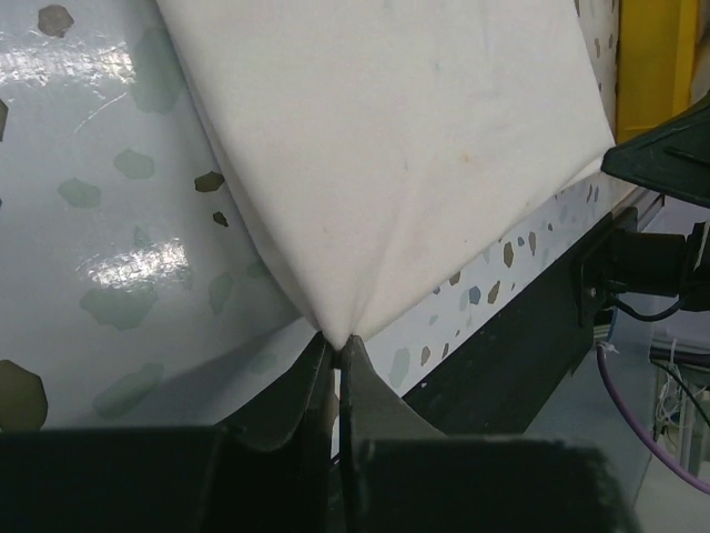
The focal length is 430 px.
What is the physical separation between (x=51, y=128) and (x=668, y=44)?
1.620 feet

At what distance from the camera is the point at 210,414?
148mm

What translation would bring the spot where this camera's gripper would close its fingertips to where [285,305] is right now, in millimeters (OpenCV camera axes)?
(-21, -11, 18)

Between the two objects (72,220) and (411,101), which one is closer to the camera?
(72,220)

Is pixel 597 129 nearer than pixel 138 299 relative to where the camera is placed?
No

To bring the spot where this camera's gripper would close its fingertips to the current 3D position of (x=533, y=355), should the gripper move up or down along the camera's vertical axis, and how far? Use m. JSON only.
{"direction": "down", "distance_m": 0.044}

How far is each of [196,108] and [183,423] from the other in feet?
0.33

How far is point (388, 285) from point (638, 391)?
70.1 cm

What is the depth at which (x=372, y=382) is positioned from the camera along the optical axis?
0.10 m

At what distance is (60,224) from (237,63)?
0.07 meters

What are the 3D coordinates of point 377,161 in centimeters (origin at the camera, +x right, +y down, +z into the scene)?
(0.6, -4.3, 17.0)

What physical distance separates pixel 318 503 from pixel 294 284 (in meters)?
0.08

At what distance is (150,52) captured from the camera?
0.397 ft

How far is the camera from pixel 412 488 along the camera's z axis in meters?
0.03

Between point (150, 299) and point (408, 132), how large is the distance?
0.387 ft

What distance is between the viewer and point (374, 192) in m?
0.17

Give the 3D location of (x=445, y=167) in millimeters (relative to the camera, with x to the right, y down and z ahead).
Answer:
(37, -46, 193)

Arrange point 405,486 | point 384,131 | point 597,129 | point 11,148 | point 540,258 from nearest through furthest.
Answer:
point 405,486
point 11,148
point 384,131
point 597,129
point 540,258

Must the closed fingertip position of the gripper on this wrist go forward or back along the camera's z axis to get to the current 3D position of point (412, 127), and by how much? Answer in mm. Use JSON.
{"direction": "forward", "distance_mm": 34}

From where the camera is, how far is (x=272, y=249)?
14.4cm

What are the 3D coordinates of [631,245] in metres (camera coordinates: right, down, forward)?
(0.265, -0.024, 0.421)

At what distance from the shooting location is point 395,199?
6.85 inches

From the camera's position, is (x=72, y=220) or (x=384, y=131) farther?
(x=384, y=131)

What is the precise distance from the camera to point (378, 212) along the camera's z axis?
168mm

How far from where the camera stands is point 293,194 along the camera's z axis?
14.4 cm

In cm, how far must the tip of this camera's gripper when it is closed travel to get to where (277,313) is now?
3.0

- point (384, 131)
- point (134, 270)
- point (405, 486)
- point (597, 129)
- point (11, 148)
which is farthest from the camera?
point (597, 129)
